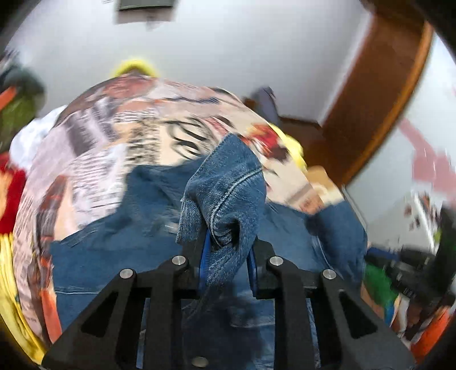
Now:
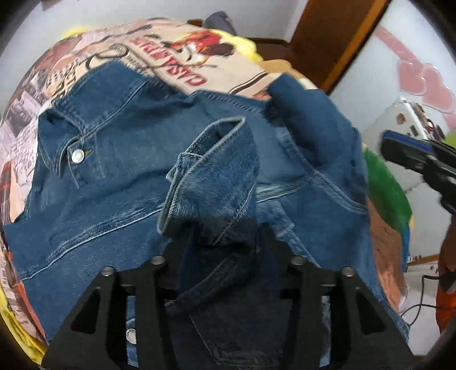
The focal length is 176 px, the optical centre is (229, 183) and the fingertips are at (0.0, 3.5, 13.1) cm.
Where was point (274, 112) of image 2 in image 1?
[313, 224]
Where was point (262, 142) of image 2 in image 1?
[301, 246]
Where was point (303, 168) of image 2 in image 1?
[324, 266]
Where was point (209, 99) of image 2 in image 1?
[274, 210]
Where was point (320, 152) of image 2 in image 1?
[338, 259]
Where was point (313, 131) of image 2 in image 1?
[336, 243]
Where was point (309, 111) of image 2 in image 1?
[336, 229]
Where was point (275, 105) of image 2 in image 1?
[315, 220]
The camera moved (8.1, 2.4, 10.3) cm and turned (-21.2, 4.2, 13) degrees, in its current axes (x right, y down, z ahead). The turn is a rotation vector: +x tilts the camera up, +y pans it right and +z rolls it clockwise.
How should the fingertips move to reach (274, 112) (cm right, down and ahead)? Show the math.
In image 1: (313, 224)
Lens distortion: too large to triangulate
Depth by eye ≈ 22.1 cm
Right of the camera ≈ 6.2 cm
Down from the camera ≈ -9.7 cm
Offset = (right, down, depth) - fingertips = (6.2, -9.7, 22.1) - (0.0, 3.5, 13.1) = (6.2, -13.2, 9.0) cm
Between the fingers? no
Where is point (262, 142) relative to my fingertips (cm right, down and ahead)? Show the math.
In image 1: (301, 246)
Lens distortion: too large to triangulate
Depth by eye ≈ 20.9 cm
Right of the camera ≈ 4.2 cm
Down from the camera ≈ -5.0 cm
Offset = (right, down, depth) - fingertips = (4.2, -5.0, 20.9) - (0.0, 3.5, 13.1) = (4.2, -8.5, 7.8) cm
Between the fingers? no
